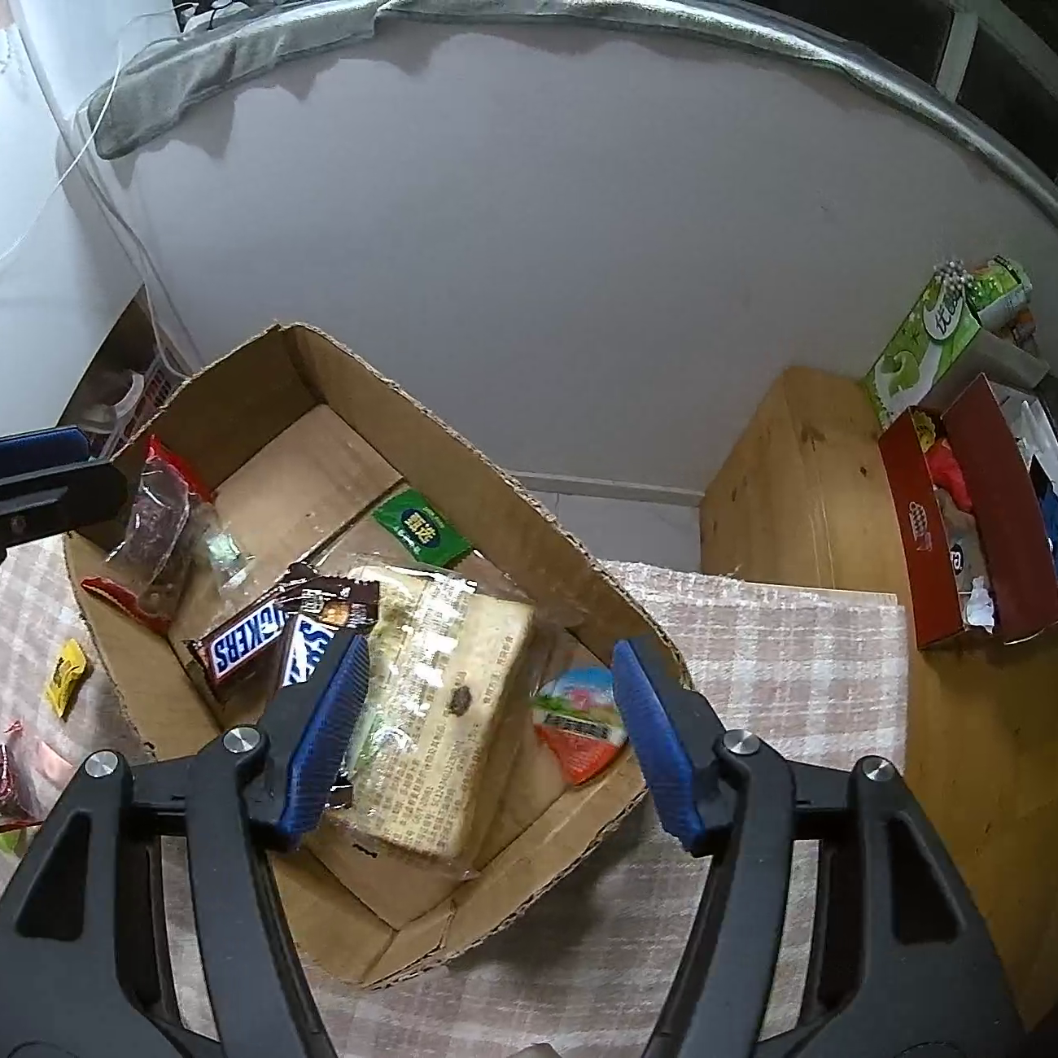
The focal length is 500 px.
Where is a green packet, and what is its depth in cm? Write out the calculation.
Position in the image: (420, 529)
Opposite edges: (405, 548), (439, 513)
Size in pixels = sqrt((439 - 405)^2 + (548 - 513)^2) = 49 px
Actual size: about 2.3 cm
Depth = focal length * actual size / size in pixels = 500 * 2.3 / 49 = 23.5 cm
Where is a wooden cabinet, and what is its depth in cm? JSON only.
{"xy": [809, 480], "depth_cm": 53.7}
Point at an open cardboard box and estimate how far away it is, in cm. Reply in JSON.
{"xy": [524, 521], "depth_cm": 18.8}
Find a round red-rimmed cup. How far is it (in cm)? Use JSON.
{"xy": [577, 720], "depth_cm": 18.1}
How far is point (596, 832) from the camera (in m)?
0.132
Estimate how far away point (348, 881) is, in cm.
17.1
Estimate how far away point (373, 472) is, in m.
0.255
